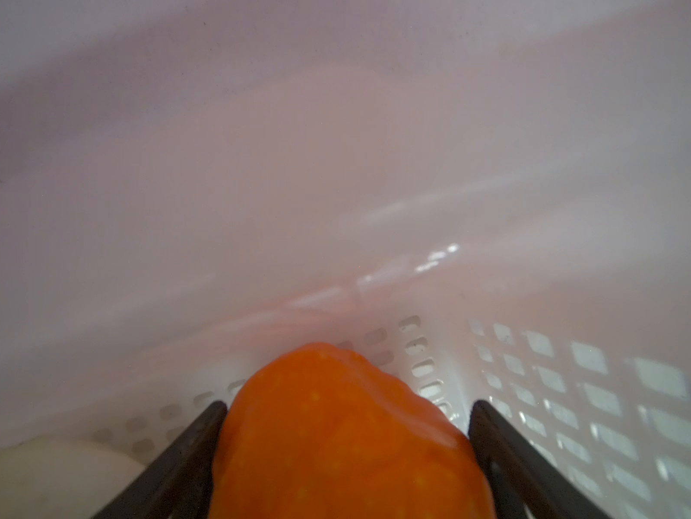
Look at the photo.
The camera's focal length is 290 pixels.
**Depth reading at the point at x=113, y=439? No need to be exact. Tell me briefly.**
Depth: 134 mm.

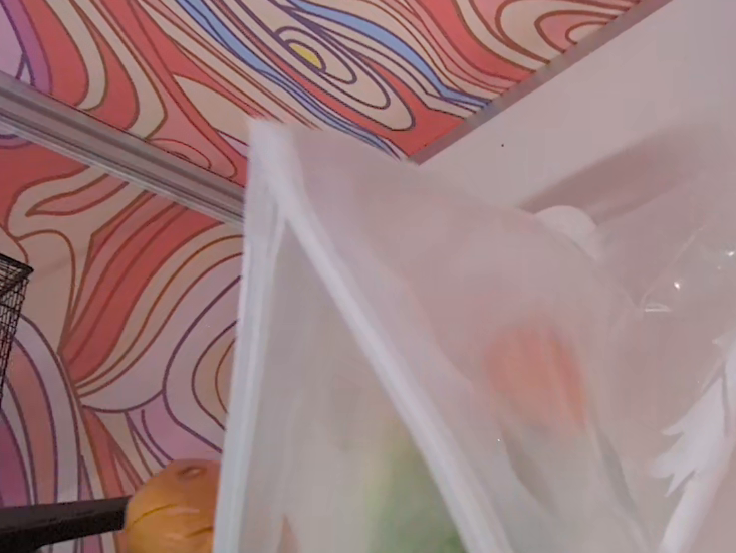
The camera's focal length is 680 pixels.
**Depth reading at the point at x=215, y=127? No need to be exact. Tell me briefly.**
Depth: 829 mm.

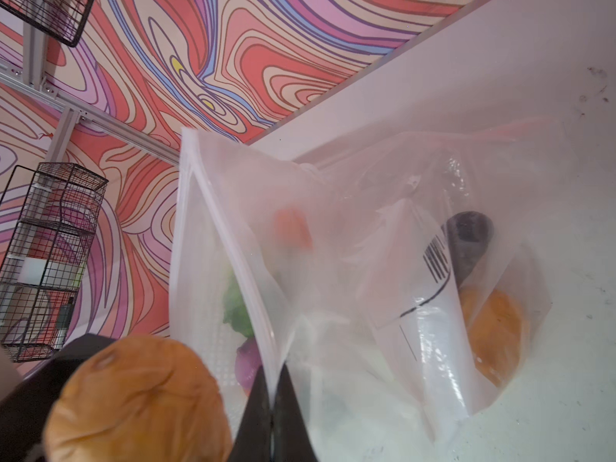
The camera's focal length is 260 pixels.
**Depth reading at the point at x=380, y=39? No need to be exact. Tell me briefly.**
Depth: 464 mm.

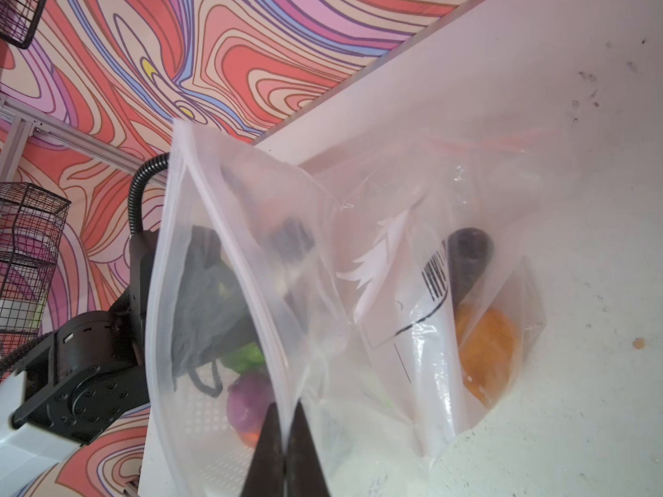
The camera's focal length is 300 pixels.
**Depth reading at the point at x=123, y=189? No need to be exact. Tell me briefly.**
Depth: 713 mm.

